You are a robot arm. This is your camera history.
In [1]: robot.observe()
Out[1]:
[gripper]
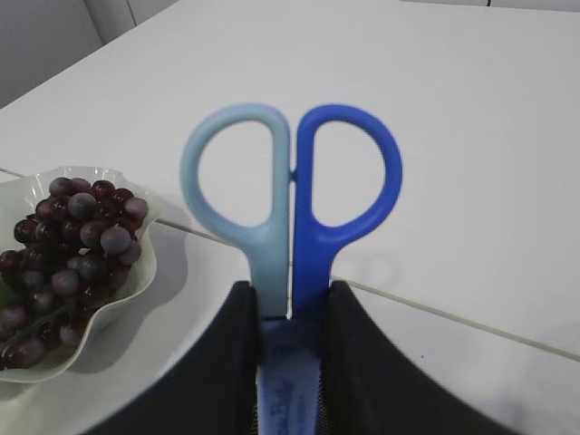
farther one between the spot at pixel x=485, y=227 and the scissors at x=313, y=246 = spot at pixel x=485, y=227
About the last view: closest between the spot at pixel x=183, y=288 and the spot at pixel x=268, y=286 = spot at pixel x=268, y=286
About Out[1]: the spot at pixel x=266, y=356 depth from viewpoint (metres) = 0.12
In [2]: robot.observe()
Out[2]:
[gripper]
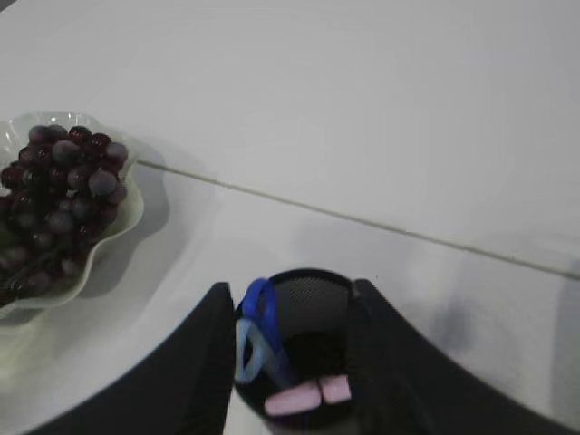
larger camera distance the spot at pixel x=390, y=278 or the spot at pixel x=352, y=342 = spot at pixel x=390, y=278
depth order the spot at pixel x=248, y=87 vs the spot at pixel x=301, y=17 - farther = spot at pixel x=301, y=17
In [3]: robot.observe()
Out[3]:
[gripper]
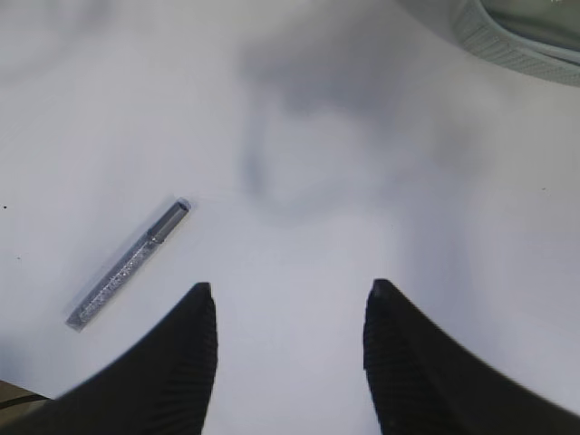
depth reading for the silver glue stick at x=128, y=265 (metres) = 0.34
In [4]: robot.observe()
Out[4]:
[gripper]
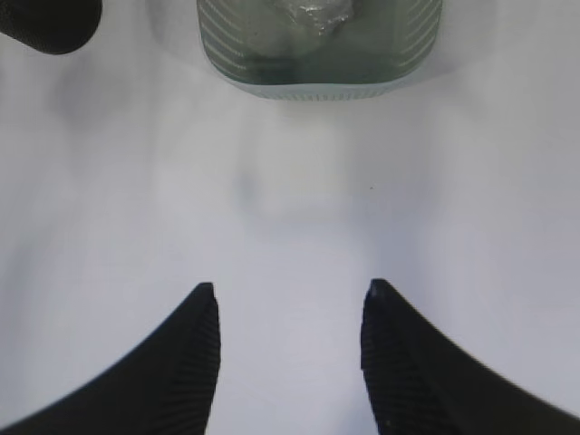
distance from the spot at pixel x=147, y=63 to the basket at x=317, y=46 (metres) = 0.14
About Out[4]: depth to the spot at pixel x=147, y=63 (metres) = 0.38
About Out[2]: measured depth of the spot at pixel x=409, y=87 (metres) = 0.48
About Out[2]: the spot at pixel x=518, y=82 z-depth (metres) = 0.47
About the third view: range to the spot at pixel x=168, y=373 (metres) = 0.08
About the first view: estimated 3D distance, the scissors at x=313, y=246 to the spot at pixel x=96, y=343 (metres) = 0.29
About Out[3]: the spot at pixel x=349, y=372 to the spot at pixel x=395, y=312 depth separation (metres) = 0.24
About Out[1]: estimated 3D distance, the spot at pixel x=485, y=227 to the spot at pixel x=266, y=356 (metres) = 0.30
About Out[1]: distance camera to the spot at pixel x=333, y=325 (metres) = 0.09
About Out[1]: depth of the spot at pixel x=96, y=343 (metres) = 0.34
